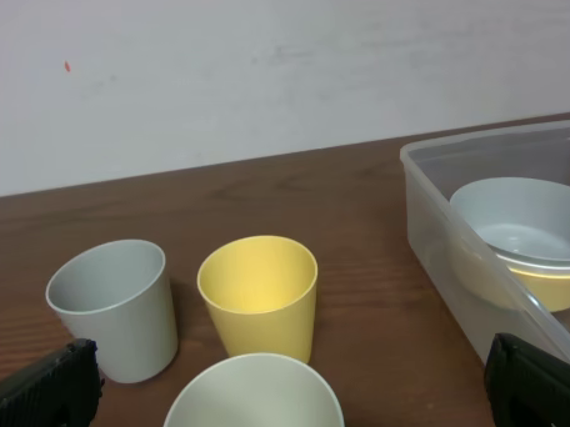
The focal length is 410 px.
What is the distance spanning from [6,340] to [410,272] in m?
0.355

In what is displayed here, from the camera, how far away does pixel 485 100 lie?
59.0 centimetres

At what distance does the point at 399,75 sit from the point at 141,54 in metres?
0.340

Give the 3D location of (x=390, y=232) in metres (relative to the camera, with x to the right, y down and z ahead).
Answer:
(0.109, 0.020, 0.418)

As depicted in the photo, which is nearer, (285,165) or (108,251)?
(108,251)

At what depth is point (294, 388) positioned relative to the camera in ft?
0.667

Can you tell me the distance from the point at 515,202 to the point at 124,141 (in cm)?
48.1

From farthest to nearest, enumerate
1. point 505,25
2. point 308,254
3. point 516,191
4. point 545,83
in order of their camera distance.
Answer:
point 545,83
point 505,25
point 516,191
point 308,254

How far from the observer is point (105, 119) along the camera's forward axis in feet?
1.776

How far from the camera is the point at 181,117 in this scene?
55.3 centimetres

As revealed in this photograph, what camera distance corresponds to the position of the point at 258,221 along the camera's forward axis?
0.461 m

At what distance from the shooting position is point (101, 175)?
0.582 meters

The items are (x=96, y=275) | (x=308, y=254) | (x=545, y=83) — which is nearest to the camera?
(x=308, y=254)

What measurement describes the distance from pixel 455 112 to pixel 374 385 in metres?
0.458

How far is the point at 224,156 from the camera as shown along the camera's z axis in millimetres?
589

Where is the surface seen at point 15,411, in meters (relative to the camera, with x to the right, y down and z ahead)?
(-0.046, 0.034, 0.068)

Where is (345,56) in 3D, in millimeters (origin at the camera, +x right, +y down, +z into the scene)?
(80, -207, 536)

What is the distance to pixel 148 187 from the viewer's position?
1.832ft

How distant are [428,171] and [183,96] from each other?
0.337 metres

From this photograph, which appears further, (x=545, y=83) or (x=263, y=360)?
(x=545, y=83)

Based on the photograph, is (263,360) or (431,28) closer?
(263,360)

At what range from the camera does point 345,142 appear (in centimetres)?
60.1

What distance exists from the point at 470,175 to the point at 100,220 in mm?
417
